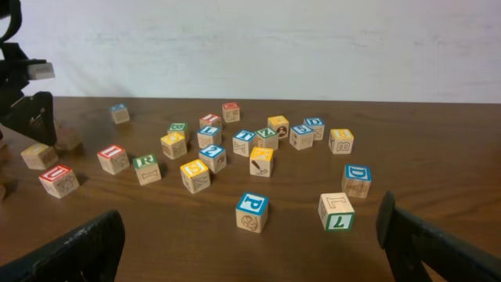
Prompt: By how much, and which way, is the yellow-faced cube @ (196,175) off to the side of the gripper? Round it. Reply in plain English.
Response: 7 cm to the left or so.

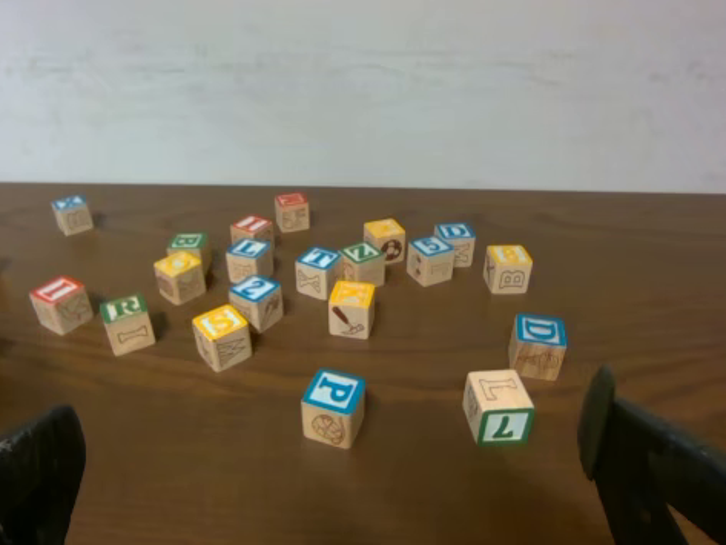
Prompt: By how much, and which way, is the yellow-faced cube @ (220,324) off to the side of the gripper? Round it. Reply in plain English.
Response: 8 cm to the left or so.

